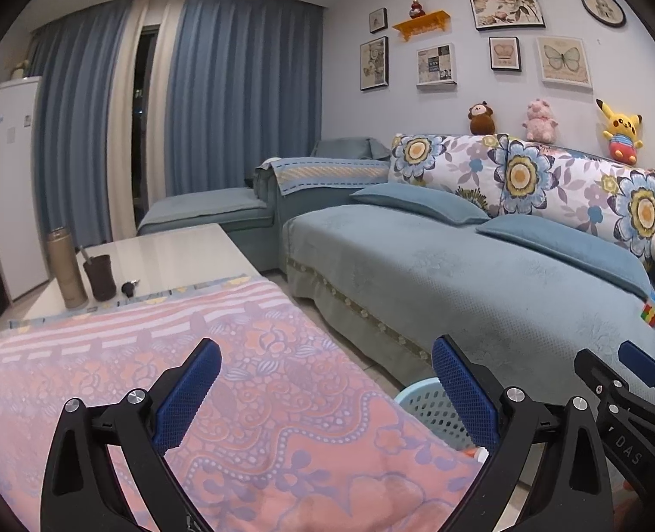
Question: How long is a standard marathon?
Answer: A standard marathon is about 42.2 kilometres long.

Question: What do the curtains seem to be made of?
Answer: They seem to be made of fabric.

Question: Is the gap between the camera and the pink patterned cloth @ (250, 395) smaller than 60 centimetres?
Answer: Yes.

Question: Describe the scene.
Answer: This is a living room with blue-green covered seating, long blue curtains and framed pictures on a pale wall. Plush toys sit along the back of the seating, and a pink patterned cloth lies in the foreground. Black gripper jaws with blue pads reach in from the bottom edge.

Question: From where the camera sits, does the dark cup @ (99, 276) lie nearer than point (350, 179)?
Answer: Yes.

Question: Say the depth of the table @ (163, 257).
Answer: 71.7 centimetres.

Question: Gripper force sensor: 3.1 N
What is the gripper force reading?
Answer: 3.1 N

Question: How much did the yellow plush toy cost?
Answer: Can't tell from the photo.

